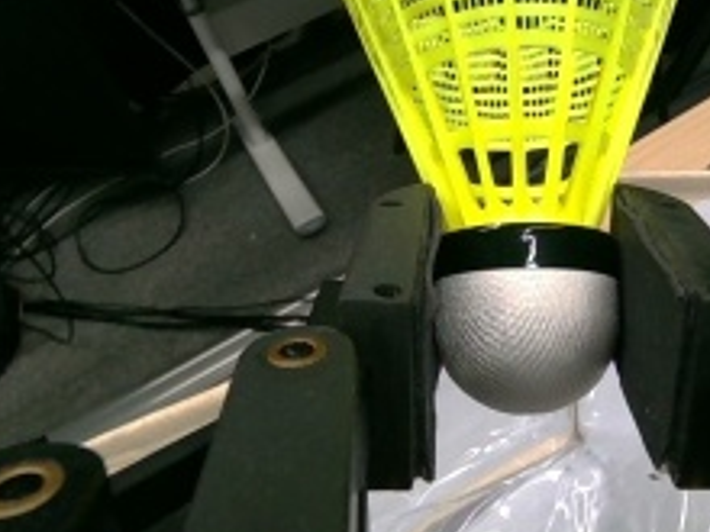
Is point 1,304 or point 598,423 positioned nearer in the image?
point 598,423

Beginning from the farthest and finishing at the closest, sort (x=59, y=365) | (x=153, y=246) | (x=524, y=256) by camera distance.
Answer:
1. (x=153, y=246)
2. (x=59, y=365)
3. (x=524, y=256)

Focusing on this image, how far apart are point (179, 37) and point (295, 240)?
0.63 meters

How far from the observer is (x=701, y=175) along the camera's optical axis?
20.3 centimetres

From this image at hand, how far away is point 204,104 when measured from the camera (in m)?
1.97

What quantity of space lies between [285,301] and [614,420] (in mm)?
1108

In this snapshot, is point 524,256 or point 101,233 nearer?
point 524,256

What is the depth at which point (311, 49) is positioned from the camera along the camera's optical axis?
2076 millimetres

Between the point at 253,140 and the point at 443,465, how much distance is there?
57.51 inches

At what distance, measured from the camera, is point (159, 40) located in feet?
5.80

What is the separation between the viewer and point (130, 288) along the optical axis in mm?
1620

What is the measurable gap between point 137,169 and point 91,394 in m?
0.57

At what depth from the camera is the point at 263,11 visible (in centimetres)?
156.1

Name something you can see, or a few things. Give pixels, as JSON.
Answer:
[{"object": "yellow shuttlecock", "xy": [524, 166]}]

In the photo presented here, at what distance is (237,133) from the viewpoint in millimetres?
1900

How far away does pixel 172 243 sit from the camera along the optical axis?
1675 millimetres

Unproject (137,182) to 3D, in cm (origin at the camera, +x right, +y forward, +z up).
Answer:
(-52.0, 182.3, 20.7)

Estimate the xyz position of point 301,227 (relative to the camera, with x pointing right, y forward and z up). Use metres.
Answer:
(-0.107, 1.539, 0.084)
